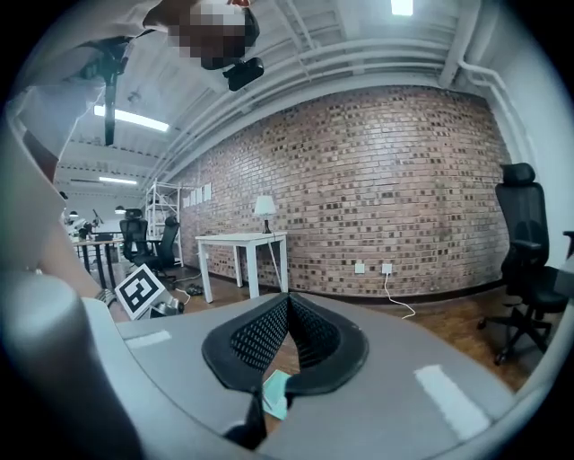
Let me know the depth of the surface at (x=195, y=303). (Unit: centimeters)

The distance between the lens and the surface at (x=195, y=303) is 122.6 centimeters.

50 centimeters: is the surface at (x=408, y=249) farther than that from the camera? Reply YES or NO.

YES

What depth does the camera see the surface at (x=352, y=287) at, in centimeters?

Along the camera's viewing axis, the surface at (x=352, y=287) is 119.9 centimeters out.

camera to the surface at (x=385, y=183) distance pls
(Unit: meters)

The camera sees the surface at (x=385, y=183) at a depth of 1.060 meters.

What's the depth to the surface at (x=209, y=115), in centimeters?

Measured from the camera, the surface at (x=209, y=115) is 170.8 centimeters away.

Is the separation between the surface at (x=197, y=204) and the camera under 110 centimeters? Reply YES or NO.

NO

